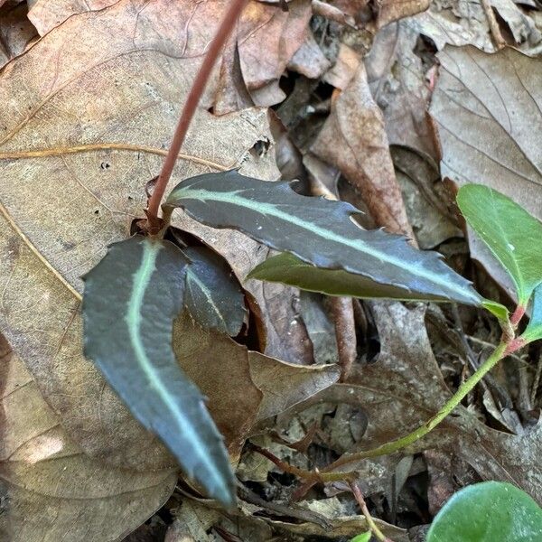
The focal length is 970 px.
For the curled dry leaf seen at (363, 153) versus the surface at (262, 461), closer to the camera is the surface at (262, 461).
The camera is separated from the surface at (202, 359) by 12.3 centimeters.
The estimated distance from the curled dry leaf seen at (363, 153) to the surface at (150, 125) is 4.0 centimeters.
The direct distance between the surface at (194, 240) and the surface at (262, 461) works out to 3.2 centimeters.
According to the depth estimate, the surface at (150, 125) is 13.1 centimeters from the camera.
